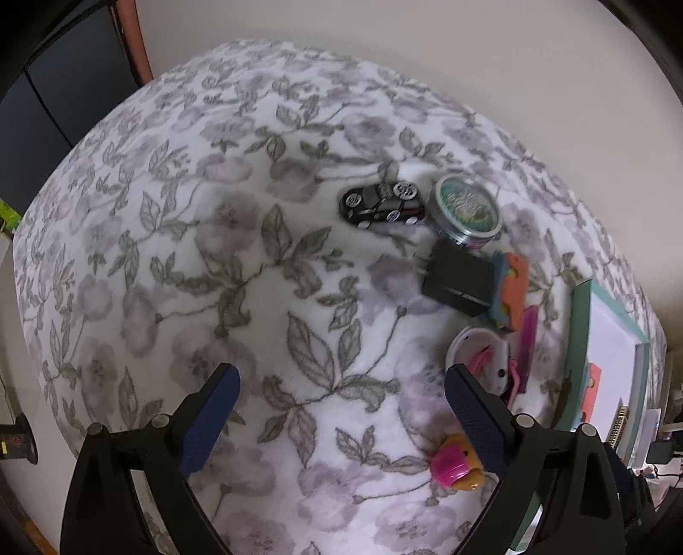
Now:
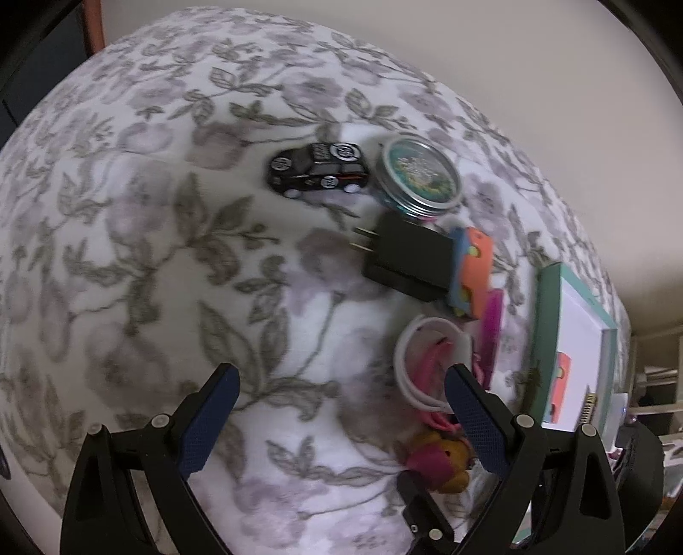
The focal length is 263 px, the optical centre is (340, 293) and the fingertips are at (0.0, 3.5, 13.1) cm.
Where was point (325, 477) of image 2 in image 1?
[382, 463]
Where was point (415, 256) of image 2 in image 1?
[464, 278]
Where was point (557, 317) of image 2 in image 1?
[587, 331]
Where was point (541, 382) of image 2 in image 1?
[572, 391]
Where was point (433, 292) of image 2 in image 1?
[478, 308]
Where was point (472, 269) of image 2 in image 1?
[511, 288]
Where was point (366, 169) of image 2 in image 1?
[422, 204]
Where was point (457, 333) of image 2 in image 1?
[497, 342]
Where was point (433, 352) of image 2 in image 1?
[478, 358]
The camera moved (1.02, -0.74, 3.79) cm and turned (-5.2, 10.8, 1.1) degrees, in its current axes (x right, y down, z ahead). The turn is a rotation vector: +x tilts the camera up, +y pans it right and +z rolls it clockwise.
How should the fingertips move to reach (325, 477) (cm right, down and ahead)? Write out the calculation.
Same point in image 1: (382, 463)
Lens distortion: too large to triangulate
Depth: about 13.6 cm
Right of the camera: about -0.9 cm
Down from the camera: about 11.6 cm
Offset = (right, down, depth) - fingertips = (-0.9, 11.6, 13.6) - (0.0, 3.5, 13.1) = (-0.9, 8.1, 0.5) cm
Would closing now pinch that exact spot? no
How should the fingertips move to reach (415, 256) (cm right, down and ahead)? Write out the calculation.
Same point in image 1: (464, 278)
Lens distortion: small
With the camera's turn undone = (464, 278) rotated by (5.2, -10.8, -1.1) degrees = (408, 254)
Parallax in x = 408 - 415 = -7 px, too small to triangulate
Depth: about 15.2 cm
Right of the camera: about 4.5 cm
Down from the camera: about -2.2 cm
Offset = (right, down, depth) - fingertips = (4.5, -2.2, 15.2) - (0.0, 3.5, 13.1) = (4.5, -5.7, 2.1) cm
Would closing now pinch that exact spot? no
